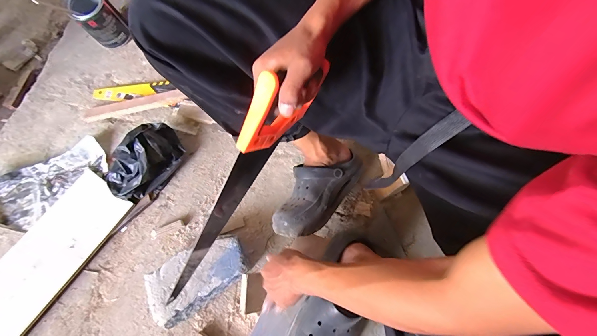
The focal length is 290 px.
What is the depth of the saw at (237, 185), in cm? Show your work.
Endpoints: (327, 61), (166, 302)
Real span ~ 40.1 cm
Span in pixels = sqrt((327 - 166)**2 + (302 - 61)**2) = 290 px
Distance = focal length * real span / span in pixels = 290 * 40.1 / 290 = 40.1 cm
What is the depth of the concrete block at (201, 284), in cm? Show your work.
Endpoints: (148, 308), (241, 246)
Real span ~ 24.0 cm
Span in pixels = sqrt((241 - 148)**2 + (308 - 246)**2) = 112 px
Distance = focal length * real span / span in pixels = 290 * 24.0 / 112 = 62.1 cm
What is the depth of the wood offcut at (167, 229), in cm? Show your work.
Endpoints: (151, 235), (183, 222)
Real span ~ 8.4 cm
Span in pixels = sqrt((183 - 151)**2 + (235 - 222)**2) = 35 px
Distance = focal length * real span / span in pixels = 290 * 8.4 / 35 = 69.6 cm
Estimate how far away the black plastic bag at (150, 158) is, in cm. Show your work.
Endpoints: (169, 126), (115, 196)
Real span ~ 21.7 cm
Span in pixels = sqrt((169 - 115)**2 + (196 - 126)**2) = 88 px
Distance = focal length * real span / span in pixels = 290 * 21.7 / 88 = 71.5 cm
